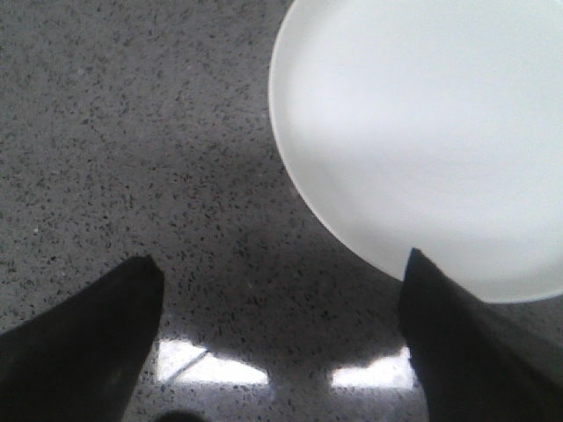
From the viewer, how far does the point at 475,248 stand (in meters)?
0.201

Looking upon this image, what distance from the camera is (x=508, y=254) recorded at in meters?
0.199

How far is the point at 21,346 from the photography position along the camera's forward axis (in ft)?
0.230

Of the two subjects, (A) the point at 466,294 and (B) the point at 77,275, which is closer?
(A) the point at 466,294

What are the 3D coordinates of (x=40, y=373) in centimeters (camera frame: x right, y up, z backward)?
(-3.8, -2.9, -6.9)

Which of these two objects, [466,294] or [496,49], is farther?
[496,49]

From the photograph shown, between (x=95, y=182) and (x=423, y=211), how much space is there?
161 millimetres

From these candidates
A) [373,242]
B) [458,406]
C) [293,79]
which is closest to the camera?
[458,406]

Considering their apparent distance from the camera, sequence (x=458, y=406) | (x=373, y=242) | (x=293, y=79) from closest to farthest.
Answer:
(x=458, y=406)
(x=373, y=242)
(x=293, y=79)

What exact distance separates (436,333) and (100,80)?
0.679 feet

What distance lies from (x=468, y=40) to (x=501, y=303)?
0.131m

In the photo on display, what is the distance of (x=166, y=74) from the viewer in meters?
0.228

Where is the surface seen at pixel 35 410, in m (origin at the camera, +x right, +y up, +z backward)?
(-0.039, -0.035, -0.068)

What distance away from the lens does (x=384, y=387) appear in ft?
0.623

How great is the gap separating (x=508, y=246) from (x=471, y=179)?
0.114 ft

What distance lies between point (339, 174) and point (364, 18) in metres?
0.086

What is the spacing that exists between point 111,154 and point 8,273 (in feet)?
0.245

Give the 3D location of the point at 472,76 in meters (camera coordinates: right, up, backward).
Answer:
(0.096, 0.058, -0.219)

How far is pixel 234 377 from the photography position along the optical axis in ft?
0.636

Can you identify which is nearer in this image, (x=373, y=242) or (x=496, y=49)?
(x=373, y=242)

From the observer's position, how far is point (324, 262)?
0.203m

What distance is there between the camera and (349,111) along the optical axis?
21.7 centimetres

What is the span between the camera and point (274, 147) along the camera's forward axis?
21.7 centimetres
